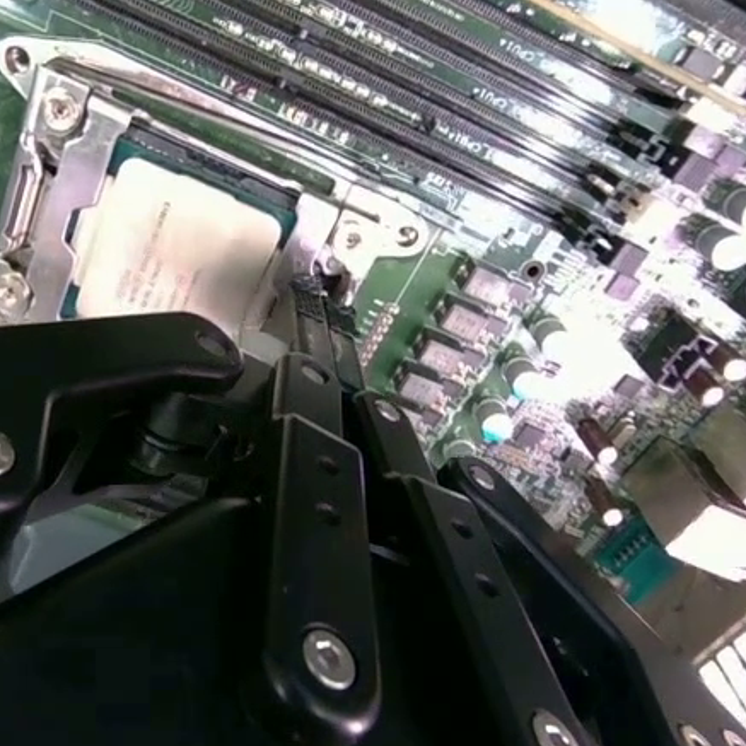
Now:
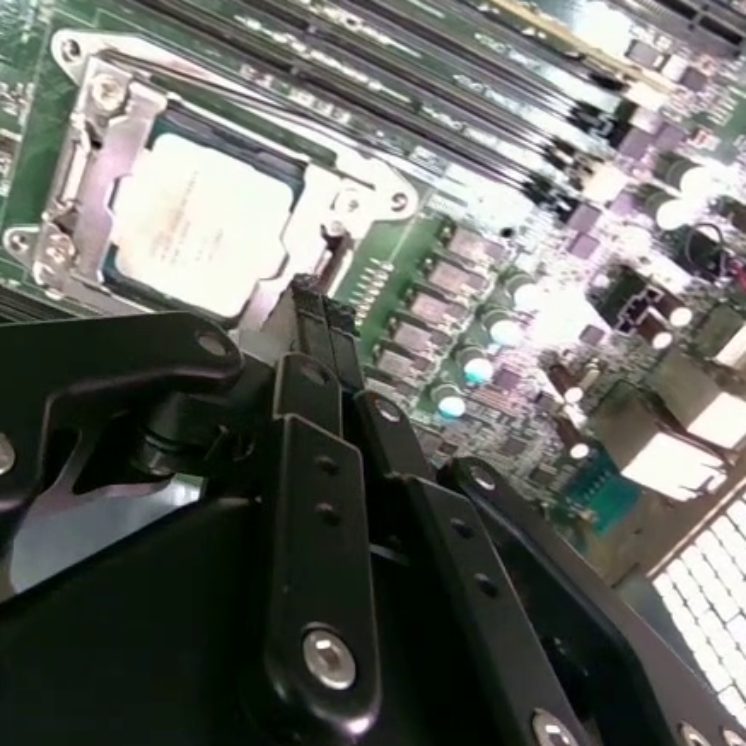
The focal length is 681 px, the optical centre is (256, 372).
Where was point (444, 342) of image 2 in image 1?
[458, 393]
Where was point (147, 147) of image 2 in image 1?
[110, 174]
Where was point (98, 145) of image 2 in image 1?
[52, 171]
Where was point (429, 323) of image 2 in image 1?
[441, 373]
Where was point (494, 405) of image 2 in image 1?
[513, 462]
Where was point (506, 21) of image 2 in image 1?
[539, 24]
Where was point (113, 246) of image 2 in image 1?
[73, 287]
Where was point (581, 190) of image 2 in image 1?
[622, 224]
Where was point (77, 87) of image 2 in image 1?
[26, 103]
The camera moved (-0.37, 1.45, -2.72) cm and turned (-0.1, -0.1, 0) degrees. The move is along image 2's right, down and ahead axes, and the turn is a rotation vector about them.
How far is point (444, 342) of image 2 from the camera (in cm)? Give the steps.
Match in image 1: (458, 393)
Lens distortion: small
With the camera's turn undone = (458, 393) rotated by (0.1, 0.1, 0) degrees = (459, 392)
Disparity in y = 392 - 342 = 50 px
Pixels from centre = 392 - 372 = 20 px
Depth = (focal length * move down - pixels from centre * move ahead) / disparity = (681 * 1.45 - 20 * (-2.72)) / 50 = (987.45 - (-54.4)) / 50 = 1041.85 / 50 = 20.8 cm
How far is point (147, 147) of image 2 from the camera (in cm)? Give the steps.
Match in image 1: (110, 174)
Lens distortion: small
With the camera's turn undone = (110, 174) rotated by (0.1, 0.1, 0) degrees = (111, 173)
Disparity in x = 111 - 147 = -36 px
Pixels from centre = 111 - 256 = -145 px
Depth = (focal length * move right - pixels from centre * move ahead) / disparity = (681 * (-0.37) - (-145) * (-2.72)) / (-36) = (-251.97 - 394.4) / (-36) = -646.37 / (-36) = 18.0 cm
